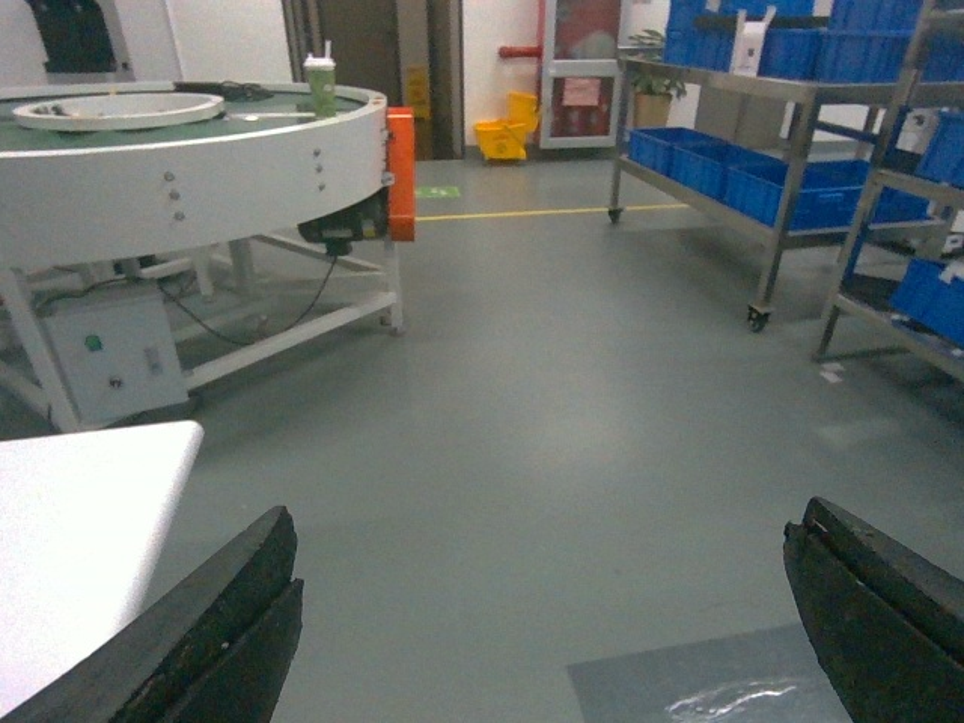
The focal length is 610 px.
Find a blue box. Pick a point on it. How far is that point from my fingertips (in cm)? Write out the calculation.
Where the fingertips would meet: at (549, 514), depth ≈ 10.0 cm
Blue box: at (942, 164), depth ≈ 174.4 cm
Ahead = object depth - fingertip depth = 174.4 - 10.0 = 164.4 cm
Right of the fingertips ≈ 127.5 cm
Down from the fingertips ≈ -63.6 cm
Distance = √(ahead² + right² + down²) = √(164.4² + 127.5² + (-63.6)²) = 217.6 cm
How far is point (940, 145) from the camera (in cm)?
174.5
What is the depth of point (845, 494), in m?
1.620
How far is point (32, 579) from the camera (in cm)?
41.0
